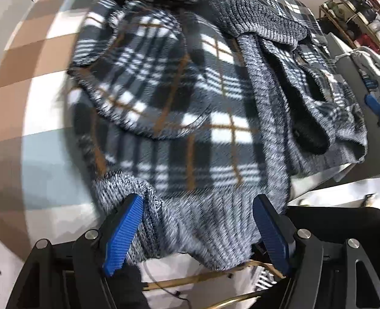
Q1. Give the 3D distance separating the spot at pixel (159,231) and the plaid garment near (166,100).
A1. 8.7 cm

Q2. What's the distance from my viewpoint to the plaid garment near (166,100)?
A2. 12.8 cm

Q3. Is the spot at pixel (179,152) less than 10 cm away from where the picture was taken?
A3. no

